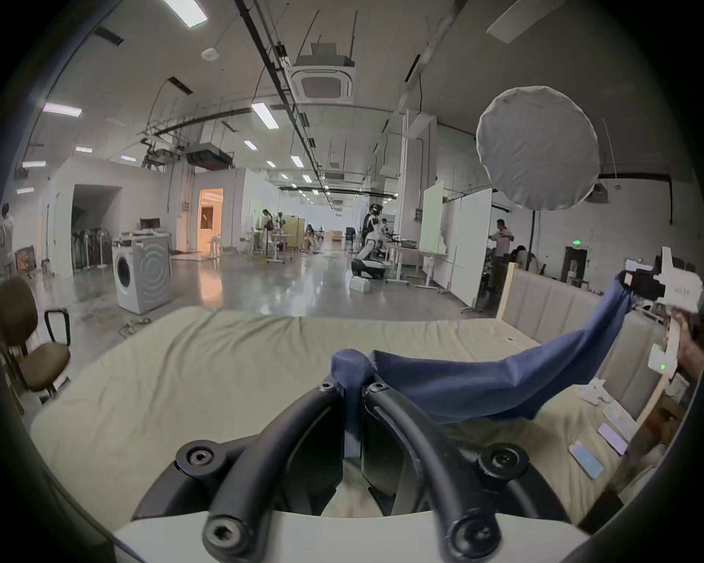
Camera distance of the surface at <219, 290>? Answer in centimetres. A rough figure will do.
~278cm
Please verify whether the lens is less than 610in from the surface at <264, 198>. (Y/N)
Y
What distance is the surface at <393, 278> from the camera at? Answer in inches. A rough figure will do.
~174in
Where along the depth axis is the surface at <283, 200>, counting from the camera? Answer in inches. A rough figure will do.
~271in
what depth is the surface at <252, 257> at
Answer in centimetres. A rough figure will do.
~558cm
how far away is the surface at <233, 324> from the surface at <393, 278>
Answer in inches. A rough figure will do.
~152in
